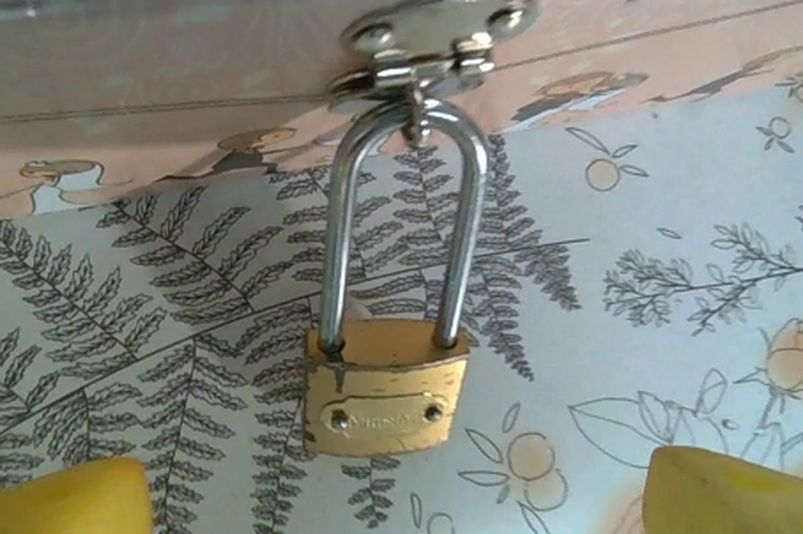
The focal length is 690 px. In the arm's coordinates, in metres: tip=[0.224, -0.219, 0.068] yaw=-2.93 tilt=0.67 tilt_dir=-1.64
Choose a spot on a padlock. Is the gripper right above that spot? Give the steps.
Padlock: at (384, 377)
Spot straight below the gripper: (352, 455)
Offset right in the picture ≈ 0.004 m
Offset up in the picture ≈ 0.014 m
Picture right, in the arm's axes = (cos(yaw), sin(yaw)) = (cos(-2.93), sin(-2.93)) = (-0.978, -0.210)
Picture up, in the arm's axes = (-sin(yaw), cos(yaw)) = (0.210, -0.978)
Move = offset right * picture right + offset up * picture up = 0.004 * (-0.978, -0.210) + 0.014 * (0.210, -0.978) = (-0.001, -0.015) m
Goal = tip + move = (0.224, -0.219) + (-0.001, -0.015) = (0.223, -0.234) m
Length of the move = sqrt((-0.001)^2 + (-0.015)^2) = 0.015 m
Lined up (within 0.02 m)? 0.015 < 0.02, so yes
